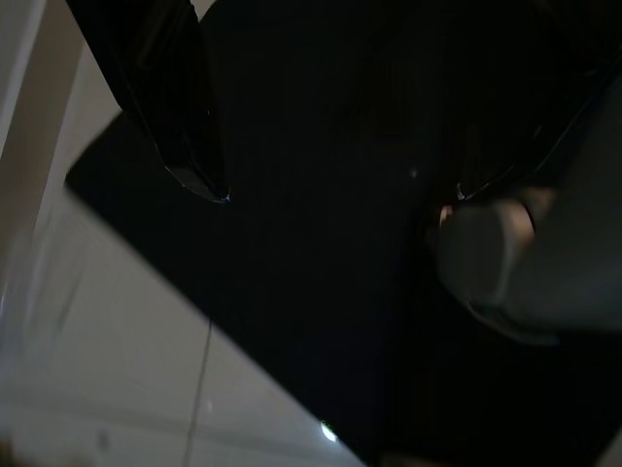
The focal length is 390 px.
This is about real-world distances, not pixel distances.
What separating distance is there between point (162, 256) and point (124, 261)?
0.202 feet

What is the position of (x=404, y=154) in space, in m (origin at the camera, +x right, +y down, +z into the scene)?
(0.137, -0.127, 0.559)

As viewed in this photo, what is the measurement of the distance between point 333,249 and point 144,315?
0.983 ft

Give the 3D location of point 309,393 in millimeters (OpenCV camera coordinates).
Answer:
(-1, 211, 535)

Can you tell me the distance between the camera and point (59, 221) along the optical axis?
0.606m

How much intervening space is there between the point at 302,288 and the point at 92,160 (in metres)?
0.397

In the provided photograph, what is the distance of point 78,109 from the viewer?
0.638 meters

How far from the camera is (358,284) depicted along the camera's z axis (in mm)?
542

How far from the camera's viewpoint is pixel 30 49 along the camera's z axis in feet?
1.998

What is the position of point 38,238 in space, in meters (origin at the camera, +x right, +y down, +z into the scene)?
(-0.428, -0.005, 0.602)

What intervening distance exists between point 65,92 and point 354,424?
712 millimetres

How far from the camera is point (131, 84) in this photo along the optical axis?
67mm

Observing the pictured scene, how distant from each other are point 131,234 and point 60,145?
0.205 meters

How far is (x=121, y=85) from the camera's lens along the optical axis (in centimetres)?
6.7

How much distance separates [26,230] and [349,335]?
527 mm

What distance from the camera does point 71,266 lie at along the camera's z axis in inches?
23.37

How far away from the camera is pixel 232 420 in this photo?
543 millimetres

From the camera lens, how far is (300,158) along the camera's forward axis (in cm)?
57.8
